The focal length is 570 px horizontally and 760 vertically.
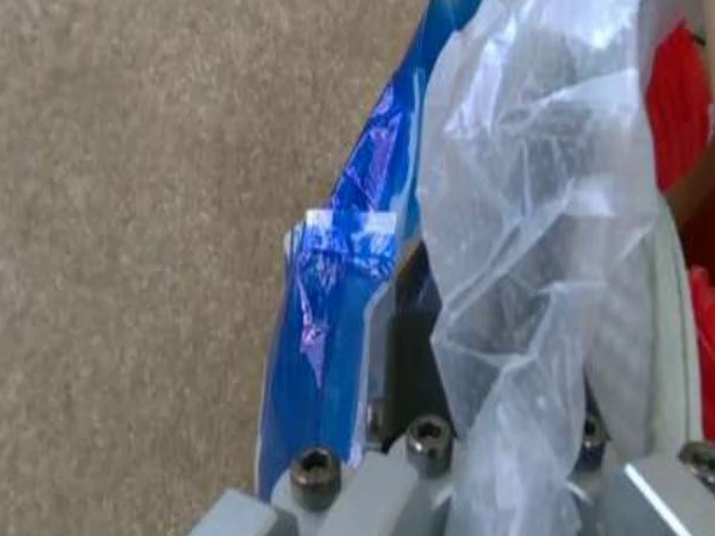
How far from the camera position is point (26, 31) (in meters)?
0.36

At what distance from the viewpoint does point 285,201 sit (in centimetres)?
36.0

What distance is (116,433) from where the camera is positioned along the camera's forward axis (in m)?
0.31

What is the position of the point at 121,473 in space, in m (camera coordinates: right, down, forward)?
(-0.122, 0.081, 0.307)

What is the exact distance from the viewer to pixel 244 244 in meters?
0.35

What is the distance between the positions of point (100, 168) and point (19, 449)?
0.12 m

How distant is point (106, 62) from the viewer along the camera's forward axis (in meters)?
0.36

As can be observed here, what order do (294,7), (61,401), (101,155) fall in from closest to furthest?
(61,401) < (101,155) < (294,7)

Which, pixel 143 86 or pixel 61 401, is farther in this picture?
pixel 143 86

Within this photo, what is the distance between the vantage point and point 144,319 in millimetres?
329

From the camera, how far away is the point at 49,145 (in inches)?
13.52

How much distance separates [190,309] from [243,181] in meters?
0.07

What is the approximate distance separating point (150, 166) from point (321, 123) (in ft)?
0.34

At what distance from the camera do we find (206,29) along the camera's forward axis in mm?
379

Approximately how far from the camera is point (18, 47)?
1.161ft

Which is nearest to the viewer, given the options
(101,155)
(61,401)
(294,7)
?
(61,401)

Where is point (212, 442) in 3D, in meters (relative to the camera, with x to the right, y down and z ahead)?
(-0.078, 0.072, 0.318)

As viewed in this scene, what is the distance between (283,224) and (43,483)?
0.532 feet

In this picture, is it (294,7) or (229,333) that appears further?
(294,7)

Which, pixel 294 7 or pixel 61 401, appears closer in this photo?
pixel 61 401

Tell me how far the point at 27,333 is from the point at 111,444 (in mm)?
63

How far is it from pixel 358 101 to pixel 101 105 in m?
0.15

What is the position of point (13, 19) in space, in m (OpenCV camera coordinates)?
(-0.199, -0.108, 0.357)
